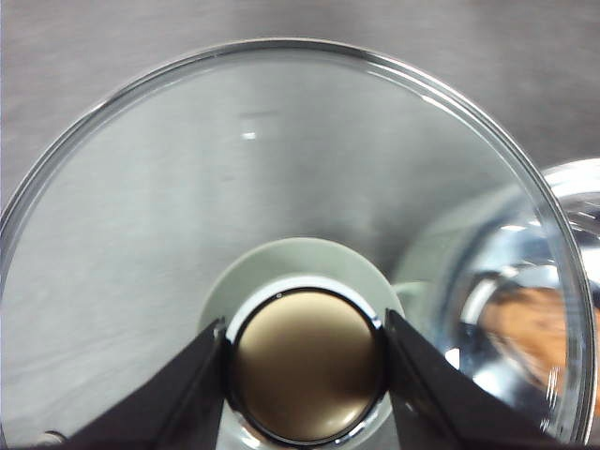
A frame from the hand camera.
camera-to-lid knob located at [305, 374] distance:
4.1 in
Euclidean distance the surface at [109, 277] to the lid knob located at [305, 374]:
12.8 in
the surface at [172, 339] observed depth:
14.6 in
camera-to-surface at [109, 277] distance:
14.9 in
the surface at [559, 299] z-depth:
11.0 in
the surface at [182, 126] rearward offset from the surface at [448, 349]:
5.1 in
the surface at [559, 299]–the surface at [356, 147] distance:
8.1 in
